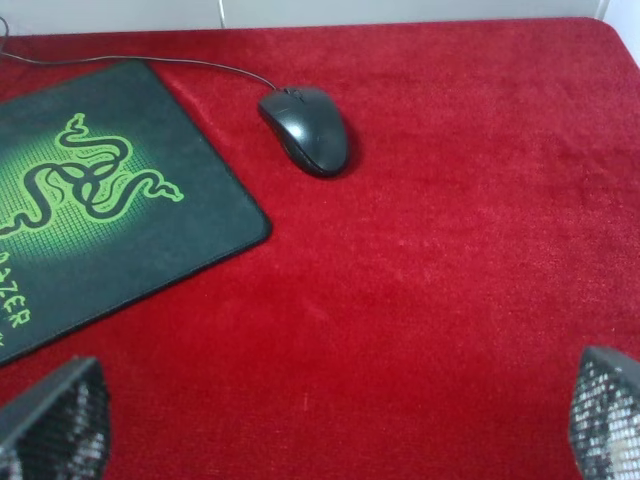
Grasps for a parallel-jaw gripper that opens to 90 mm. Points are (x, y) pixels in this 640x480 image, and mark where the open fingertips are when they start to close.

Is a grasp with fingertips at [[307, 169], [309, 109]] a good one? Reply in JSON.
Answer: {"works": false, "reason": "finger_hits_object"}

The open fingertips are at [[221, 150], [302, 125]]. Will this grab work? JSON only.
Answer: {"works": false, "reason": "finger_hits_object"}

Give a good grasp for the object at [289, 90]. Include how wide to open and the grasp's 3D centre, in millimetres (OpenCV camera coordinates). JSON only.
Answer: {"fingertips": [[268, 148], [347, 118]], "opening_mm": 78, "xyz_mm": [-12, -93, 530]}

